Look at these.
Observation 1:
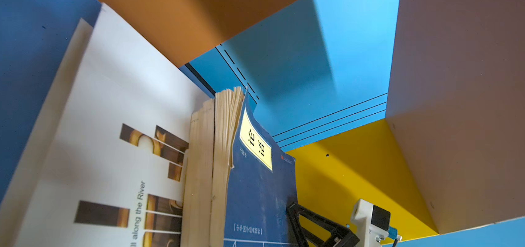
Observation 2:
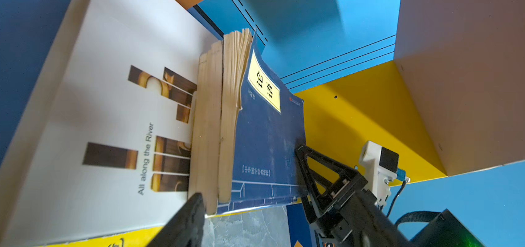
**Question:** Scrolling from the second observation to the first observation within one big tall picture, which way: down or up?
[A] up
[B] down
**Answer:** A

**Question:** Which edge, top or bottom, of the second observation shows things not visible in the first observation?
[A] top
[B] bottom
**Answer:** B

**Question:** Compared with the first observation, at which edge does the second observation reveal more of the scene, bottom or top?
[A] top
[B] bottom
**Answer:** B

